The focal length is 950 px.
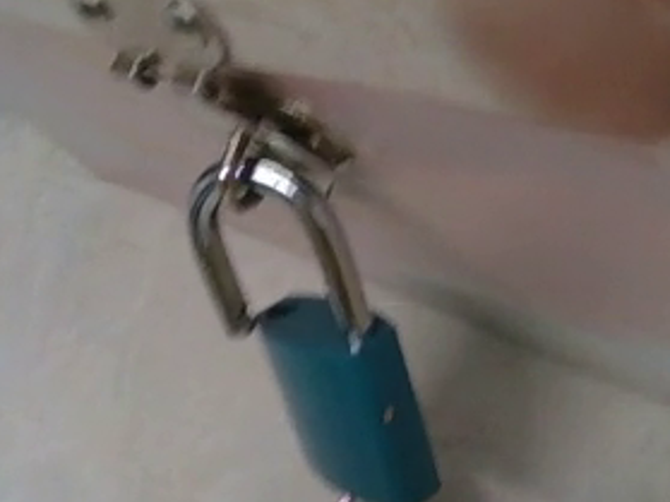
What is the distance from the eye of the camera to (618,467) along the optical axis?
4.98 inches

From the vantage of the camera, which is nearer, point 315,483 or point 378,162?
point 378,162

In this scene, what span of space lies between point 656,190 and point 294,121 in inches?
1.68

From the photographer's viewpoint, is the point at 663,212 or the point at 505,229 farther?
the point at 505,229

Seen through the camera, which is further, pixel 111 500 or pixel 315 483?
pixel 111 500

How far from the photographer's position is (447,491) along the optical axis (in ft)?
0.450

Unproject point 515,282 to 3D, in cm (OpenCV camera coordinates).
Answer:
(2.2, 0.4, 11.8)

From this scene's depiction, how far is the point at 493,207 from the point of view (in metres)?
0.101

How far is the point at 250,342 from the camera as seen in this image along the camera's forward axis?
0.171 metres

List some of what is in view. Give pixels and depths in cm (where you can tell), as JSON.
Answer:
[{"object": "tiny blue-bodied padlock", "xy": [344, 409], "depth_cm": 11.8}, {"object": "metal hasp", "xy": [200, 61]}]

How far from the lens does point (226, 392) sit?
0.169m

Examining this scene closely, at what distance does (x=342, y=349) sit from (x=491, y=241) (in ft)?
0.072

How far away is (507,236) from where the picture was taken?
10.6 centimetres

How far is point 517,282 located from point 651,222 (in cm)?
3.5

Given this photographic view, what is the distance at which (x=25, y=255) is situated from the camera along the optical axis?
0.727 feet

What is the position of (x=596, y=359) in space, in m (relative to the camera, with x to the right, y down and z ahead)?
(0.036, 0.015, 0.128)

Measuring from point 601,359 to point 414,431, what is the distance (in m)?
0.028

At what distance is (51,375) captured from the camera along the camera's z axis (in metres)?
0.196
